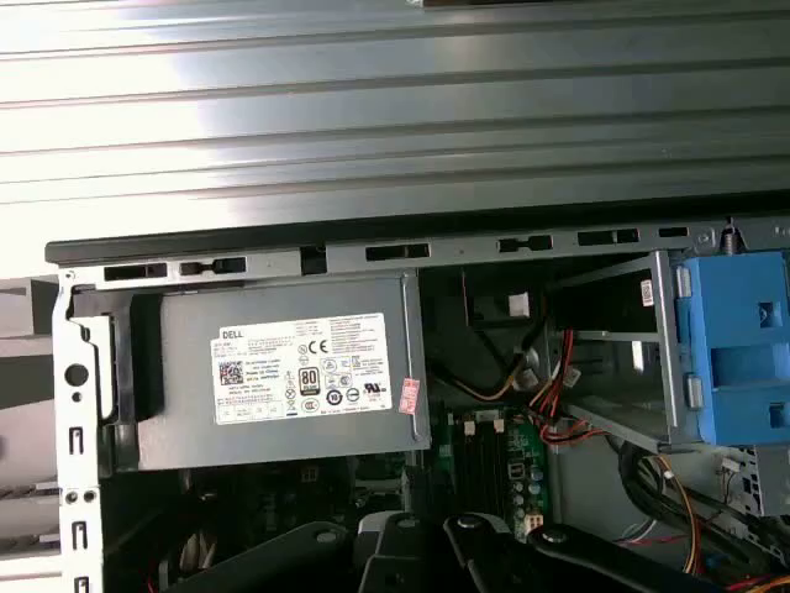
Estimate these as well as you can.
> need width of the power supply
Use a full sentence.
The physical width of the power supply comes out to 7.7 centimeters.
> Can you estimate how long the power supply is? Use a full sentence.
At full length, the power supply measures close to 11.4 centimeters.
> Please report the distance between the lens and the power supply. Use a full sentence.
The z-distance from the camera to the power supply is 21.5 centimeters.
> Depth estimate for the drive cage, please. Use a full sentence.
The depth of the drive cage is 21.0 centimeters.
